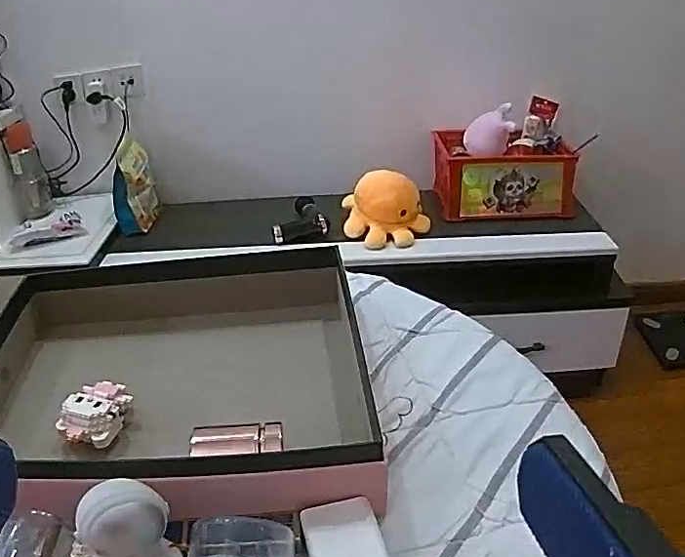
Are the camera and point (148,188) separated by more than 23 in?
yes
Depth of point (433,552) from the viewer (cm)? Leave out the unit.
30.2
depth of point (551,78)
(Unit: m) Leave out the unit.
1.442
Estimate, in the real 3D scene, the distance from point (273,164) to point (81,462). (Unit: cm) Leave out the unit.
130.5
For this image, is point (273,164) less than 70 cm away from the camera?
no
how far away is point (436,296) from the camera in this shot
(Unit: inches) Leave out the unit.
51.8
